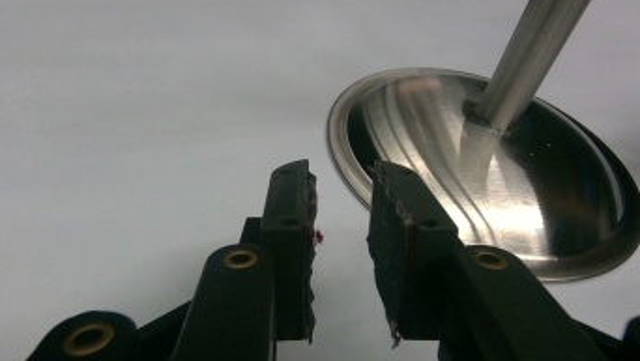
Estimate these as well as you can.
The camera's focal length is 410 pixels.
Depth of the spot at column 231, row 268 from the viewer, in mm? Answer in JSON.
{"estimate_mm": 69}
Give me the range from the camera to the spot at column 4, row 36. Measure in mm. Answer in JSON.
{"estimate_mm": 219}
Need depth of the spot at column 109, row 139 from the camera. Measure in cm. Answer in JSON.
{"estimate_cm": 17.2}
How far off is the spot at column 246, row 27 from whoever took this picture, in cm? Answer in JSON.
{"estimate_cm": 26.5}
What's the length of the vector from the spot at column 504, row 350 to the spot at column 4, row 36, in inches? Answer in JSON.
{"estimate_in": 11.0}
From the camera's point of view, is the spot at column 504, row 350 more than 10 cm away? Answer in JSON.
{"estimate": false}
